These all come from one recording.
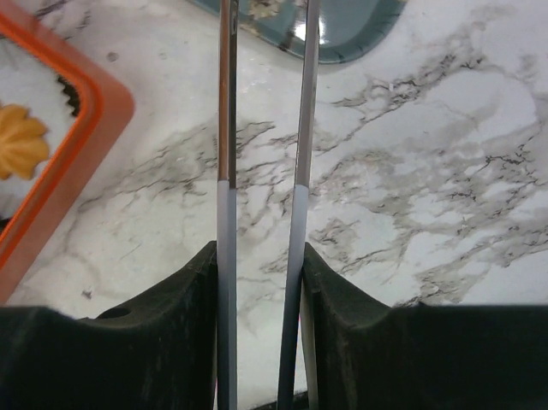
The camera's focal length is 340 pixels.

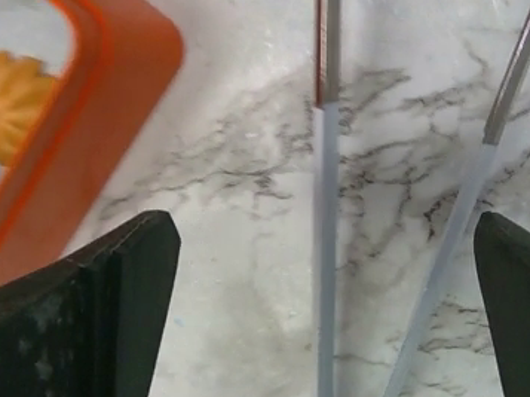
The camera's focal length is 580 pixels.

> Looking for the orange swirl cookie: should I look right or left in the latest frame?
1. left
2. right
1.
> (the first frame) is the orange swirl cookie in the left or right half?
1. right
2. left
2.
